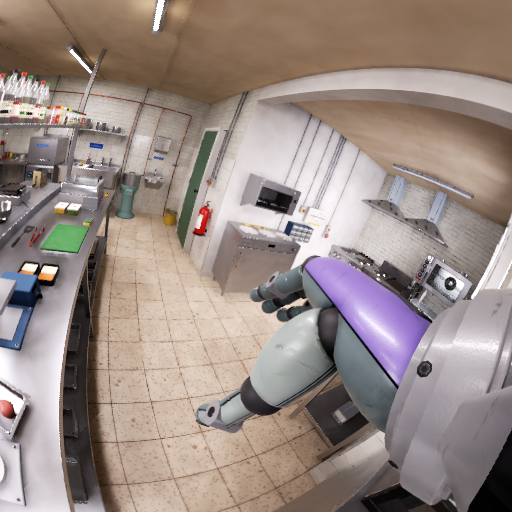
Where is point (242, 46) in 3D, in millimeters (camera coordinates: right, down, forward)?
(-111, -1720, 1273)

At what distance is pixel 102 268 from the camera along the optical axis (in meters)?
2.376

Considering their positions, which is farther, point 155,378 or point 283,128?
point 283,128

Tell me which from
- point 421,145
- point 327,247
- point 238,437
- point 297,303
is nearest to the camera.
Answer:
point 238,437

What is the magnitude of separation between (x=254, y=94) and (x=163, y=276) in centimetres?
263.4

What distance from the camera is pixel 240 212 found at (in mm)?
2917

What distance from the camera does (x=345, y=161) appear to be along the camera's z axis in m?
3.264

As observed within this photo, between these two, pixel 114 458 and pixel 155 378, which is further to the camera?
pixel 155 378

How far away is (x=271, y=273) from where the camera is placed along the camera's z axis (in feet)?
9.715

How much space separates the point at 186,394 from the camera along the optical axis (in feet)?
4.823

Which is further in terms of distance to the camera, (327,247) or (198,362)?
(327,247)

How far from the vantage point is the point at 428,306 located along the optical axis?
3018mm

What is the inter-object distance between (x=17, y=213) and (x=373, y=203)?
4.955 meters

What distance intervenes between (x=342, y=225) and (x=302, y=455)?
12.175 ft

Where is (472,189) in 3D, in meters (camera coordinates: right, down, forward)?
(2.672, -0.821, 1.762)

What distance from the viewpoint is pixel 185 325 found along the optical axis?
2168mm

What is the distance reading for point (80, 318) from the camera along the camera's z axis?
136.8 centimetres

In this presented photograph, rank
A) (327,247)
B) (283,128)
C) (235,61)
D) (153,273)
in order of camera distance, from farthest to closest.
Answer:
(327,247)
(153,273)
(283,128)
(235,61)

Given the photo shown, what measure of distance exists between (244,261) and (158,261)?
1.336 metres

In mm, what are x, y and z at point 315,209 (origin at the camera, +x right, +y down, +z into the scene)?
(932, -728, 3385)

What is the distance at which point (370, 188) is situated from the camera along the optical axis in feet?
12.691

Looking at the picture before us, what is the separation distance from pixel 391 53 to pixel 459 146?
3.660 feet

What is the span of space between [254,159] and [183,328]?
2123 millimetres
